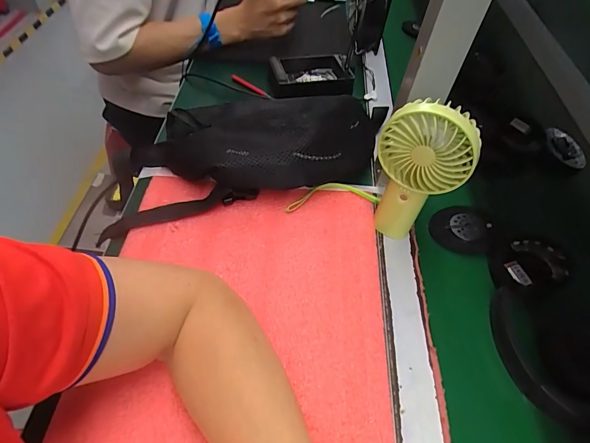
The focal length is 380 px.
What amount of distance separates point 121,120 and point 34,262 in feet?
2.429

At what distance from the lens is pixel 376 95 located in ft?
2.067

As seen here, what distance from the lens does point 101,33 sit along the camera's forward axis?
60.6cm

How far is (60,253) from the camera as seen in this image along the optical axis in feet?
0.796

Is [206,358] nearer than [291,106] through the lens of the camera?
Yes

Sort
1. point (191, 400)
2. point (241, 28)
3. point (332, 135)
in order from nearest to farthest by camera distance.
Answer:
point (191, 400) → point (332, 135) → point (241, 28)

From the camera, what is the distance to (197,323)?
0.280 metres

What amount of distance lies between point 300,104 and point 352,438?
375mm

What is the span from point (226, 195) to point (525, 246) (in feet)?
1.147

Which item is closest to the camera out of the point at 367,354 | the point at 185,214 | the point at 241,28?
the point at 367,354

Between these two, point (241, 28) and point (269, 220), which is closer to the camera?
point (269, 220)

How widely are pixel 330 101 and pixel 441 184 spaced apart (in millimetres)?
201

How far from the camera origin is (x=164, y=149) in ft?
1.596

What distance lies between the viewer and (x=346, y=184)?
477 millimetres

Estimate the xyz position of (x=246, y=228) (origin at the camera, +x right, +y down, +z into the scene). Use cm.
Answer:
(-5.5, 0.7, 42.9)

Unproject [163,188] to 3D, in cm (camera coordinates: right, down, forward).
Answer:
(-15.7, -3.9, 45.1)

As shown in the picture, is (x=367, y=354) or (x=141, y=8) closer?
(x=367, y=354)

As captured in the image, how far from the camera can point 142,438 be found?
0.292 m

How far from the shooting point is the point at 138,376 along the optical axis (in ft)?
1.042

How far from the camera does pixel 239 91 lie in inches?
23.95

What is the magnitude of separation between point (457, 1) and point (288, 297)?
30.2 centimetres

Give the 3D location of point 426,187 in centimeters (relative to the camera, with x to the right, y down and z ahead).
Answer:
(12.8, -3.3, 36.7)

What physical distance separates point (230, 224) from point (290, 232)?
69mm
